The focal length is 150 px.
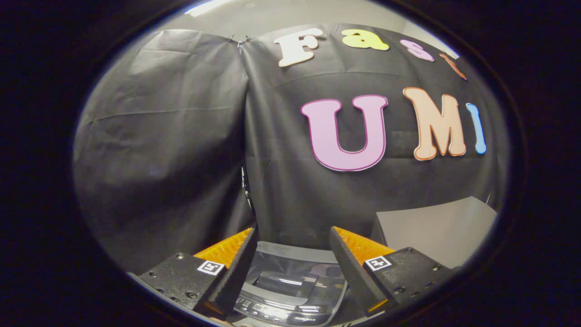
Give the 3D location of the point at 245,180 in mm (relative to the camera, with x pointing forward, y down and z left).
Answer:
(546, 50, 186)

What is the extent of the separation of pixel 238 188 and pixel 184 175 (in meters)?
0.217

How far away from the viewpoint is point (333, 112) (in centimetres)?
43.5

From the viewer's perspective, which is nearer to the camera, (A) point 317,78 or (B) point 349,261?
(B) point 349,261

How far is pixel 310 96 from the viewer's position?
0.455 metres

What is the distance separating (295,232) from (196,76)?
0.733m

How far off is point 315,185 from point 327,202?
0.260 ft

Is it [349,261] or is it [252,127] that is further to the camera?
[252,127]

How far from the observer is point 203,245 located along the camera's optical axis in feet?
1.125

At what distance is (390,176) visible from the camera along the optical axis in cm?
40.9

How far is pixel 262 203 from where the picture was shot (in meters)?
0.548

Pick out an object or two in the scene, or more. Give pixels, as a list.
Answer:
- washing machine (290, 290)

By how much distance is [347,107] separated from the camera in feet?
1.381

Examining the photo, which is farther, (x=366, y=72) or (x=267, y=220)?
(x=267, y=220)

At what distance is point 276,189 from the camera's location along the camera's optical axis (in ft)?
1.754

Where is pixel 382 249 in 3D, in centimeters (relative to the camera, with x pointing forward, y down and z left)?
(8.3, 7.1, -6.8)

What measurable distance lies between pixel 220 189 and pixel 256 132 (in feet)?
0.863

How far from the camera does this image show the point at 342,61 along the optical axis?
0.385 m
